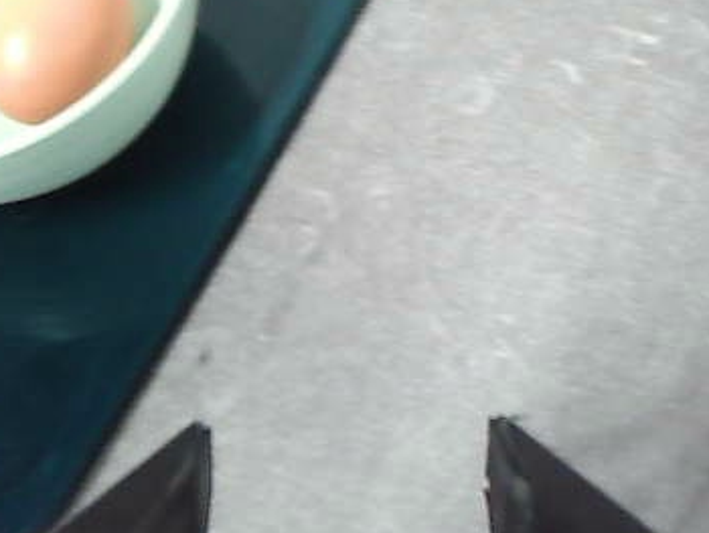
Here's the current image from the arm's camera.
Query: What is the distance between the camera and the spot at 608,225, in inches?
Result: 10.5 inches.
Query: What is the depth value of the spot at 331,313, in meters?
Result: 0.263 meters.
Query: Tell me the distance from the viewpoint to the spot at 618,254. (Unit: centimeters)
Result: 26.3 centimeters.
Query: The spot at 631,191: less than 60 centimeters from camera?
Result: Yes.
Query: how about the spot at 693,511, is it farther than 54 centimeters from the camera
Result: No.
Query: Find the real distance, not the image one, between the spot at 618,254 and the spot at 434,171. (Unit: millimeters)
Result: 59 millimeters.
